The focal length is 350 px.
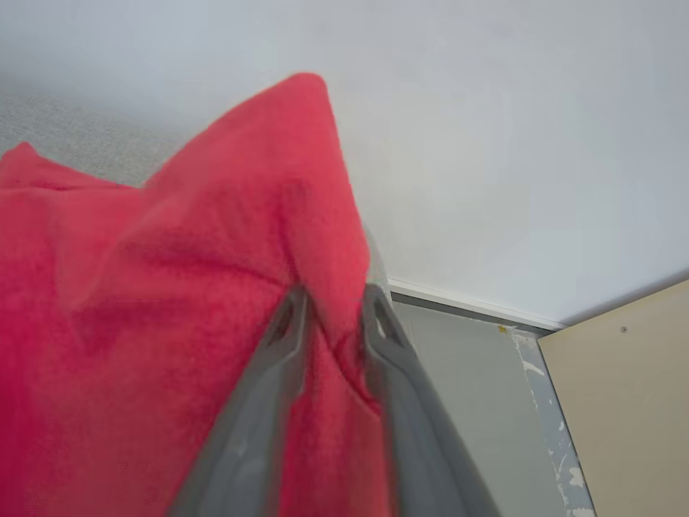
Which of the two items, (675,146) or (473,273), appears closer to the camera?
(675,146)

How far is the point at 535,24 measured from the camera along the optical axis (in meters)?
0.332

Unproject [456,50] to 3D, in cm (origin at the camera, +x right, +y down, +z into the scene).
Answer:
(10.8, -20.0, 34.8)

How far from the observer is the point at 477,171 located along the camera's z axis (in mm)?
459

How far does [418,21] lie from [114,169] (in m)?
0.283

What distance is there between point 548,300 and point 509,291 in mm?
116

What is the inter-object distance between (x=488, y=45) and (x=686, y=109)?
0.274 m

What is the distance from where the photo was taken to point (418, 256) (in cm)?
59.0

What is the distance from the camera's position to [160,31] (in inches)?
12.45

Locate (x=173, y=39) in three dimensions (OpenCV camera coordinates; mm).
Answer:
(-152, -195, 321)

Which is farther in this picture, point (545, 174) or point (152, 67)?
point (545, 174)

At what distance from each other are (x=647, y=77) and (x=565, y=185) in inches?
5.84

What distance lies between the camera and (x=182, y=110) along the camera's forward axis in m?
0.372

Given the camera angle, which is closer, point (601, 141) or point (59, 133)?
point (59, 133)

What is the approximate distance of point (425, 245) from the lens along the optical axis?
57.0 centimetres

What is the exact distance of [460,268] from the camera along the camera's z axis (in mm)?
621

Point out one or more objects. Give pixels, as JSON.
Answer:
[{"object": "beige panel", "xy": [675, 396]}]

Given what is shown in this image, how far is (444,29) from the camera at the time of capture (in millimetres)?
333
